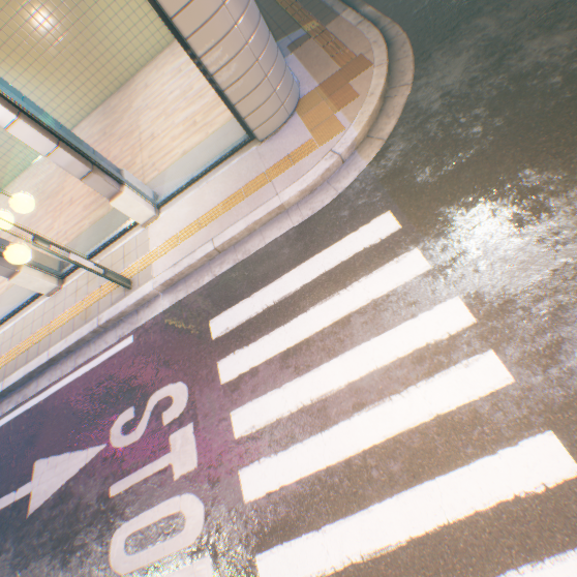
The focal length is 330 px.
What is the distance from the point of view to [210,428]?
4.49 meters

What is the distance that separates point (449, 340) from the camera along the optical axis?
11.5 ft

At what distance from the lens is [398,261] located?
13.5 ft

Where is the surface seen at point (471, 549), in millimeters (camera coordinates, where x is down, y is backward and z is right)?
(2196, -2786, 1541)

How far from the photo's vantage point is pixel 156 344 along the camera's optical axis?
18.5ft

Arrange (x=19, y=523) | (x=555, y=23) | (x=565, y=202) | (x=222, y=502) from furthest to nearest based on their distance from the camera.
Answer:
(x=19, y=523)
(x=555, y=23)
(x=222, y=502)
(x=565, y=202)

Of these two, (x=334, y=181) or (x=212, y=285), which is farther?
(x=212, y=285)

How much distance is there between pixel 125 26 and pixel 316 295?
36.4 ft

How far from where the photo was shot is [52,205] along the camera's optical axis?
9.91m

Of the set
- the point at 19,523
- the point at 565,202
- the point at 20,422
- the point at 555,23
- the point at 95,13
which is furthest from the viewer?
the point at 95,13

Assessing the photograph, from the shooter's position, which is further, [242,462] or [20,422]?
[20,422]

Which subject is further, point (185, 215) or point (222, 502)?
point (185, 215)

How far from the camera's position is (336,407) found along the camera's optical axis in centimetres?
379

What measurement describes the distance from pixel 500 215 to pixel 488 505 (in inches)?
116

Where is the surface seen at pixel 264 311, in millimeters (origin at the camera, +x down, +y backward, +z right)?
(335, -4835, -345)

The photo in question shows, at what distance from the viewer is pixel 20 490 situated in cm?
581

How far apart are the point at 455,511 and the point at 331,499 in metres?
1.18

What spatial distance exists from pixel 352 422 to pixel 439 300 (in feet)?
5.51

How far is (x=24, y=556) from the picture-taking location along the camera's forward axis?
17.0ft

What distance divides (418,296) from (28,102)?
6.44 meters

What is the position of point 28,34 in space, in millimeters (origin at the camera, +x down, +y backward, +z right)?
(-7283, -9573, -7438)

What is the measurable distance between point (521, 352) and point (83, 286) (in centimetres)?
772

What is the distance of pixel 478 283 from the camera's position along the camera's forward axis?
357 cm
